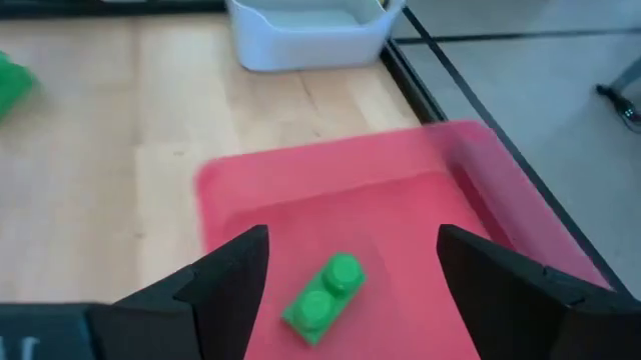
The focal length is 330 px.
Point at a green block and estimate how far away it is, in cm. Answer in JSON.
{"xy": [324, 299], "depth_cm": 20.5}
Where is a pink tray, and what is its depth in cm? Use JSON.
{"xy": [359, 195], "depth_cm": 29.2}
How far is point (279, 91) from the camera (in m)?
0.349
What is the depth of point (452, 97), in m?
1.624
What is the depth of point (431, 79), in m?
1.676
